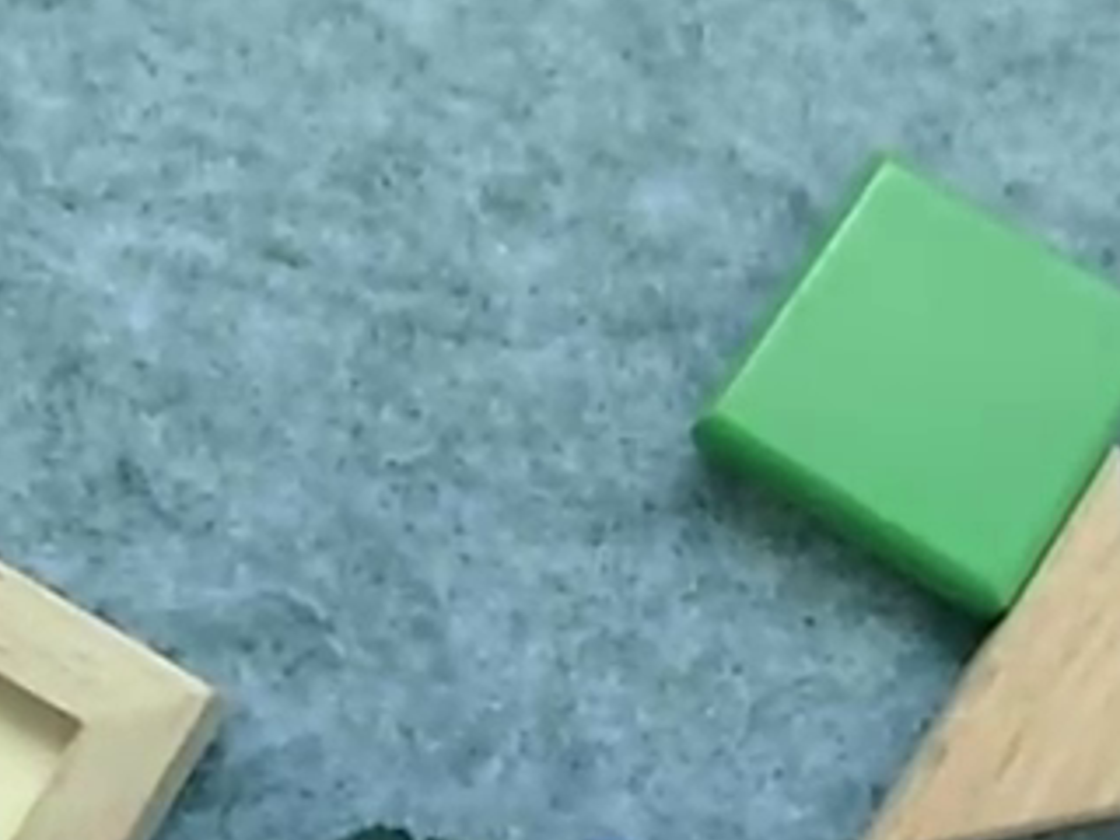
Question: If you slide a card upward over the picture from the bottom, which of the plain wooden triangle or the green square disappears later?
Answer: The green square.

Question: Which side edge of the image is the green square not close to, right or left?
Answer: Left.

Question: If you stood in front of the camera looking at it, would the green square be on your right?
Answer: No.

